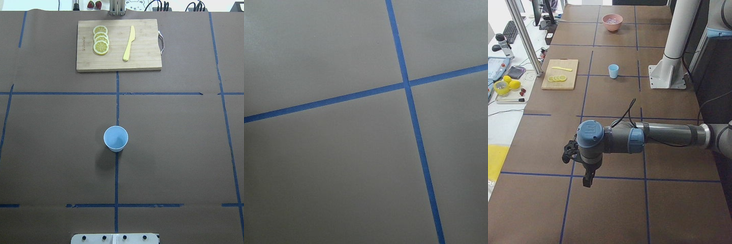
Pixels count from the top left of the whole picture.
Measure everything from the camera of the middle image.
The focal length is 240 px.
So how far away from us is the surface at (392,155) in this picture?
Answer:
385 mm
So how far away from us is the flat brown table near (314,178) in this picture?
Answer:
394 mm
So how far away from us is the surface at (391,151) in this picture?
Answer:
385 mm
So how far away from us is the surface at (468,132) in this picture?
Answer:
376 mm
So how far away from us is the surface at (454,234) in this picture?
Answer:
371 mm
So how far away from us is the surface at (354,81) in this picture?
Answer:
396 mm
